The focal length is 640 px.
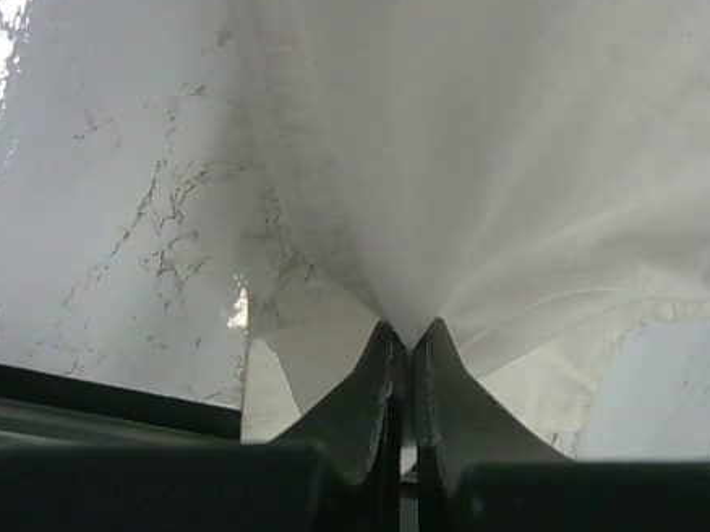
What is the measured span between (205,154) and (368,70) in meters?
0.063

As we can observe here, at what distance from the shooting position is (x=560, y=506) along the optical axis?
0.106 feet

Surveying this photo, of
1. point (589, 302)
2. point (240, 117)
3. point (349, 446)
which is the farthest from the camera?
point (589, 302)

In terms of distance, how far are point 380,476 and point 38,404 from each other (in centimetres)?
23.1

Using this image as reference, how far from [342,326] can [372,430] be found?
185mm

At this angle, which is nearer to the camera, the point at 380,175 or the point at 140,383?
the point at 380,175

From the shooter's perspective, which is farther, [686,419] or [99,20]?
[686,419]

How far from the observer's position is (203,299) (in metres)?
0.248

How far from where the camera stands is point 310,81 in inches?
8.52

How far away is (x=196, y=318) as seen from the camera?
0.824 ft

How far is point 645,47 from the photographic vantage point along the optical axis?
0.796ft

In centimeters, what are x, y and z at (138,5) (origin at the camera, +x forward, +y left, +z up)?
(19.6, 6.5, 7.8)

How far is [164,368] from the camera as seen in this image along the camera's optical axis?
0.847 ft

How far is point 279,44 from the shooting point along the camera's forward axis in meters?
0.209

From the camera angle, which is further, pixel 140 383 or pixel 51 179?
pixel 140 383

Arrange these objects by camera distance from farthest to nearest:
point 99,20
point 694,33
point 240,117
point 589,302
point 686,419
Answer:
point 686,419 > point 589,302 > point 694,33 > point 240,117 > point 99,20

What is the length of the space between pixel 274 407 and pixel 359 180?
10.9 centimetres

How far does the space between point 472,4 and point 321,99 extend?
0.062 m

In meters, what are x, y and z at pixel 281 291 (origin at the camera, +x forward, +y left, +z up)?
(0.255, 0.029, -0.010)

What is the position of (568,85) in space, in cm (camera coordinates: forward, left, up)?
(24.0, -8.3, 7.1)

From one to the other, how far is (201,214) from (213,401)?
0.277 feet

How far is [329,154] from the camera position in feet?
0.753

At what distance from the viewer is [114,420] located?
26.9 cm
